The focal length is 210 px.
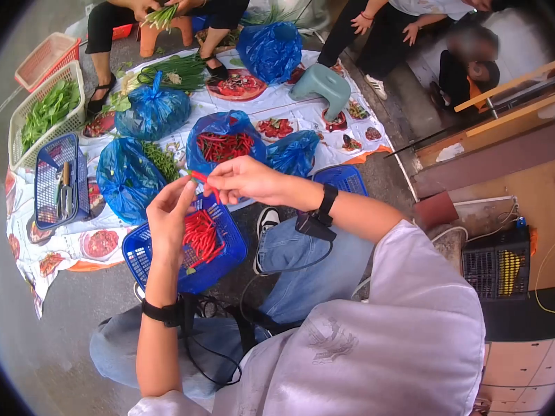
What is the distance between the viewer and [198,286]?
55.3cm

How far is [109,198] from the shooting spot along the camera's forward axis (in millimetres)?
582

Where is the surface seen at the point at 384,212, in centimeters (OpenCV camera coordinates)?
(19.9, 0.9, 36.3)

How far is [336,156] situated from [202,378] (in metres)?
1.116

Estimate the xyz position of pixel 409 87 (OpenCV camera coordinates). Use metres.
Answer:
(1.028, -0.955, 1.244)

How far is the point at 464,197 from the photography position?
1.092m

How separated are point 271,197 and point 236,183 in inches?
2.54

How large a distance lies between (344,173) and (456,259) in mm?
957

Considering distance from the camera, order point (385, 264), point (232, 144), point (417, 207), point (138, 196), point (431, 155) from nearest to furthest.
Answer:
point (385, 264), point (138, 196), point (232, 144), point (431, 155), point (417, 207)

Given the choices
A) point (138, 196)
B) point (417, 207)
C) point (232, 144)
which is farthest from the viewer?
point (417, 207)

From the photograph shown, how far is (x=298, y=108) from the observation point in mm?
1087

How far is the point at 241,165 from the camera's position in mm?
368

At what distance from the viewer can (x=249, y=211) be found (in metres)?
0.873

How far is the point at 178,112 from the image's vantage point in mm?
724

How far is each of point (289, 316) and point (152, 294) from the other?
0.320 metres

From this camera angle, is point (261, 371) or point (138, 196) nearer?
point (261, 371)

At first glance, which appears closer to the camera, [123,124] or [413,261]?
[413,261]

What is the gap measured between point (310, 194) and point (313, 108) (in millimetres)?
967

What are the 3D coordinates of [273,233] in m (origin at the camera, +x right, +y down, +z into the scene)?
(-0.013, 0.085, 0.724)

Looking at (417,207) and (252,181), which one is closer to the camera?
(252,181)

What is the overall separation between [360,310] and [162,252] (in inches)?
11.85

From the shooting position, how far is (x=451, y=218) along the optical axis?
1.231 m

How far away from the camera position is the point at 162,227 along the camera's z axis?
0.298 m
